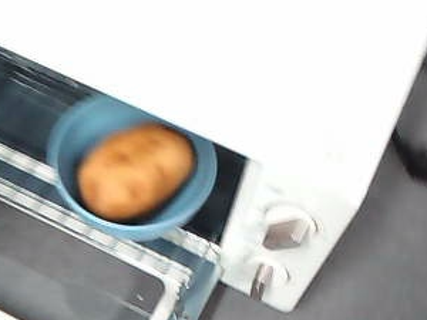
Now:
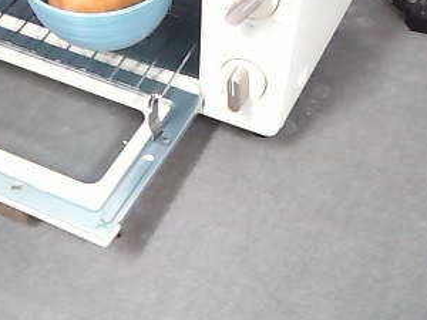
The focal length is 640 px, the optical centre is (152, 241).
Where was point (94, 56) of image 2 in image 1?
hidden
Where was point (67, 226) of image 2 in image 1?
out of view
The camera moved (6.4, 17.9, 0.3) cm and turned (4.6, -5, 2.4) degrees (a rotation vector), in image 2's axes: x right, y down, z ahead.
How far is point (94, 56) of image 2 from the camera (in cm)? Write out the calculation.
In image 1: hidden, so can't triangulate
Depth ≈ 54.4 cm
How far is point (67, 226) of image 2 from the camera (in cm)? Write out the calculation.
In image 1: out of view, so can't triangulate
Depth ≈ 46.5 cm
